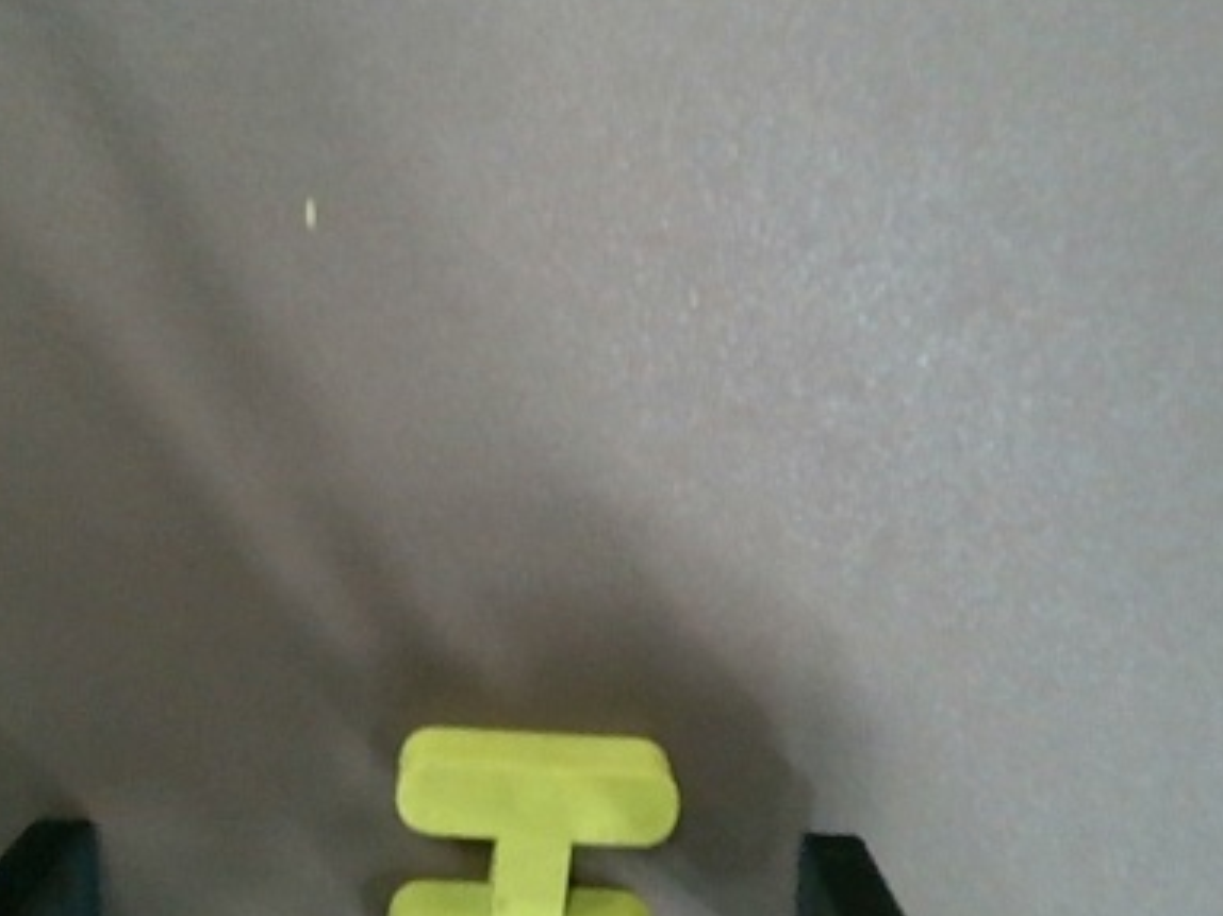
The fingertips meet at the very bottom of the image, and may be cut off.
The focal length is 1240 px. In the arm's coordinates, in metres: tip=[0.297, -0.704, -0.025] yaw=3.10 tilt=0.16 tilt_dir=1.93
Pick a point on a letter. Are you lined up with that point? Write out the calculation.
Letter: at (528, 860)
Where the gripper would land: (452, 899)
Gap right in the image ≈ 0.009 m
Gap up in the image ≈ 0.020 m
Image right, in the arm's axes = (cos(yaw), sin(yaw)) = (cos(3.10), sin(3.10)) = (-0.999, 0.042)
Image up, in the arm's axes = (-sin(yaw), cos(yaw)) = (-0.042, -0.999)
Move = gap right × image right + gap up × image up = 0.009 × (-0.999, 0.042) + 0.020 × (-0.042, -0.999) = (-0.010, -0.020) m
New position = tip + move = (0.297, -0.704) + (-0.010, -0.020) = (0.287, -0.724) m
Length of the move = √((-0.010)² + (-0.020)²) = 0.022 m
Lined up (within 0.02 m)? 0.022 ≥ 0.02, so no
